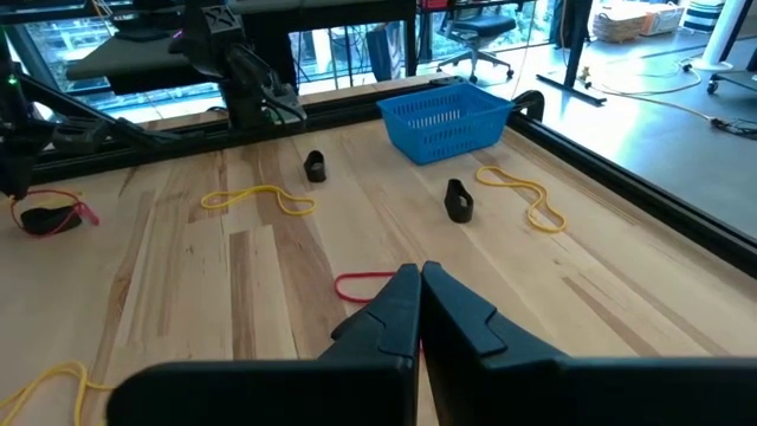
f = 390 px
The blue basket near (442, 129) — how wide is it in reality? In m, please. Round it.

0.17

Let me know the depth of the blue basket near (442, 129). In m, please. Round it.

0.47

